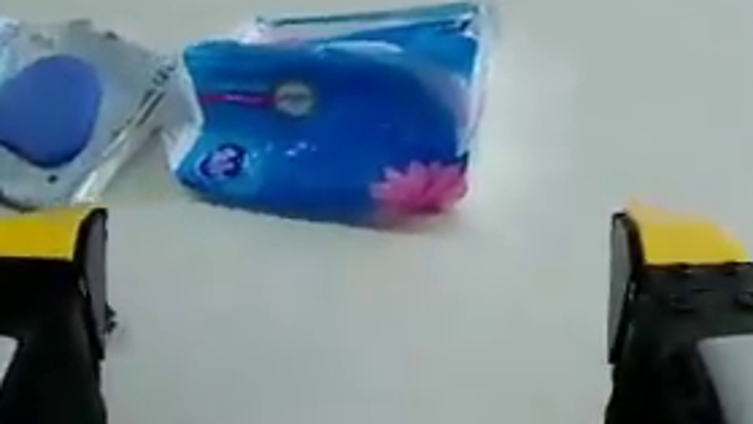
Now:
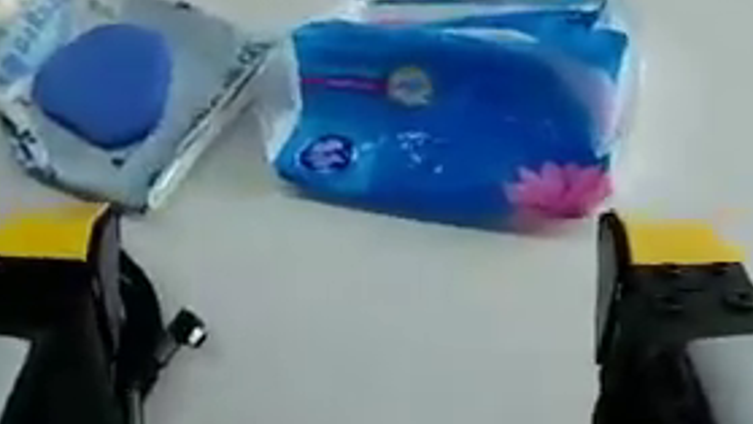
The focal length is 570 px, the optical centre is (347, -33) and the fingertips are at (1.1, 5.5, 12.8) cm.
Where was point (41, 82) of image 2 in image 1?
out of view
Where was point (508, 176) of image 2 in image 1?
[375, 176]
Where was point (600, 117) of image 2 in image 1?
[460, 119]
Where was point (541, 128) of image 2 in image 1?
[407, 131]
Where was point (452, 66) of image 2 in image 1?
[330, 78]
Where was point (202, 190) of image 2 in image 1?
[119, 199]
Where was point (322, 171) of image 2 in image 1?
[218, 178]
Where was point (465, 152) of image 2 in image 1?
[342, 156]
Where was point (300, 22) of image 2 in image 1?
[193, 43]
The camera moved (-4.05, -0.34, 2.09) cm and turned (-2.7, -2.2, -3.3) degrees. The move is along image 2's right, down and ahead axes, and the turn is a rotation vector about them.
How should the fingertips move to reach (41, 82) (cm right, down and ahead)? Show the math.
In image 1: out of view, so can't triangulate
Estimated depth ≈ 30.4 cm
Right of the camera ≈ -18.5 cm
Down from the camera ≈ 7.0 cm
Offset = (right, down, depth) - fingertips = (-18.5, 7.0, 30.4) - (1.1, 5.5, 12.8) = (-19.6, 1.5, 17.6) cm
If I closed now, would that point be between the fingertips? no
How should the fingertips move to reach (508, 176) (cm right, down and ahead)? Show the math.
In image 1: (375, 176)
Lens distortion: too large to triangulate
Estimated depth ≈ 18.0 cm
Right of the camera ≈ 5.5 cm
Down from the camera ≈ 7.2 cm
Offset = (right, down, depth) - fingertips = (5.5, 7.2, 18.0) - (1.1, 5.5, 12.8) = (4.4, 1.7, 5.2) cm
If I closed now, would that point be between the fingertips? no
